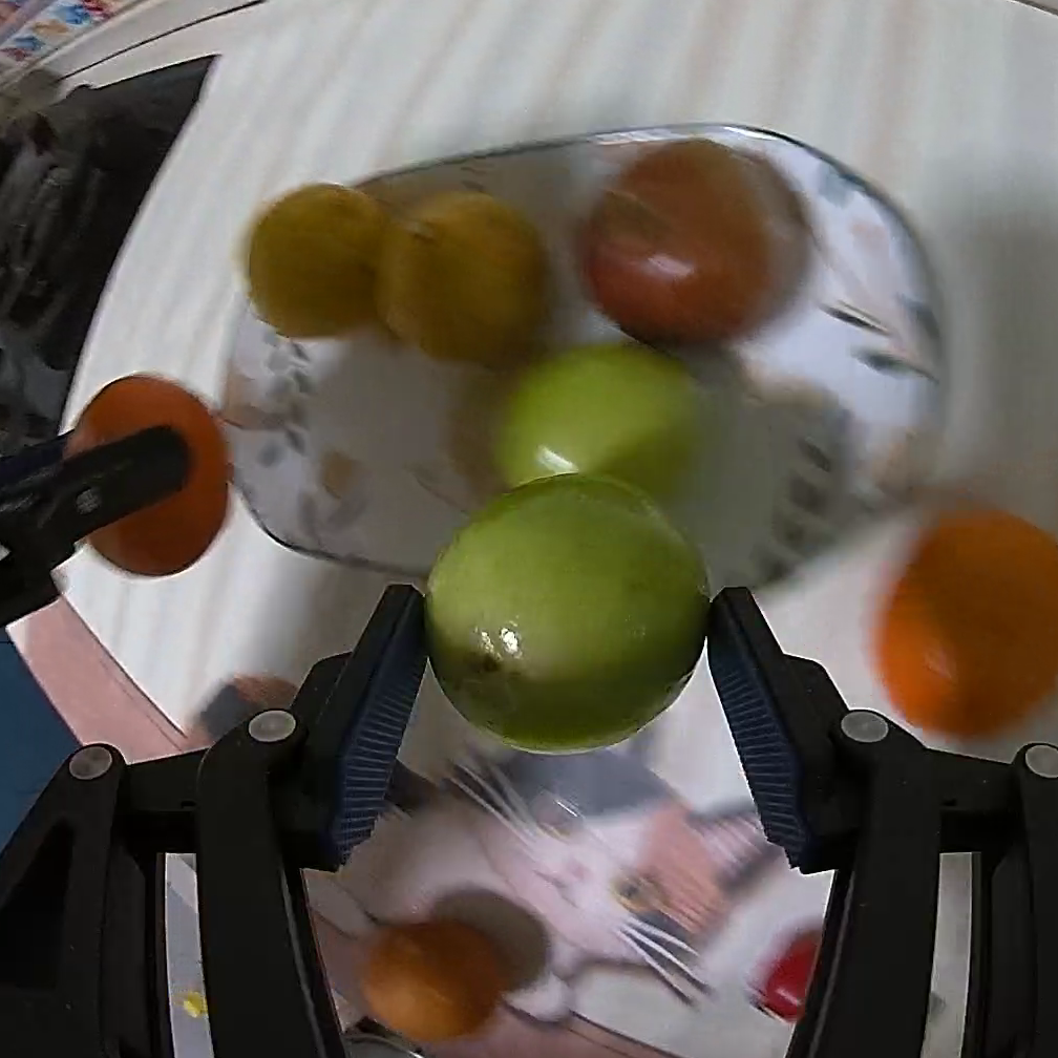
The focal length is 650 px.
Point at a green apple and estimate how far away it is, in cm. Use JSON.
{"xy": [567, 604], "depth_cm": 9.7}
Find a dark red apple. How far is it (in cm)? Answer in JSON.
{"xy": [689, 244], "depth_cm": 16.4}
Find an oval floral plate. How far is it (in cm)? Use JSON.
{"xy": [357, 438], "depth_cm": 25.6}
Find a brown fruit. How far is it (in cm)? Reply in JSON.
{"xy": [432, 978], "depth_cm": 16.3}
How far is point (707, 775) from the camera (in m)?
0.192
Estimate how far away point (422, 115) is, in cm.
29.1
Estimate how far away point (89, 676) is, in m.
0.316
